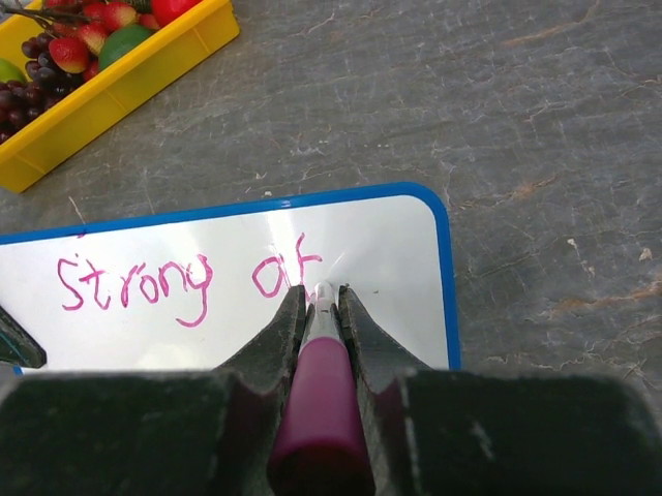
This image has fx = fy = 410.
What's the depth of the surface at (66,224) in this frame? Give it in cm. 45.6 centimetres
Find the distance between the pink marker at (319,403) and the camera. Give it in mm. 73 millimetres
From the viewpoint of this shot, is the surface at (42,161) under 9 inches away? no
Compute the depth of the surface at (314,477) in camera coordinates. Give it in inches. 2.6 inches
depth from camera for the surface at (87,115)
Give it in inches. 18.4 inches
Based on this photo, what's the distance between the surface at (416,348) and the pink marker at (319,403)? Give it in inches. 5.6 inches
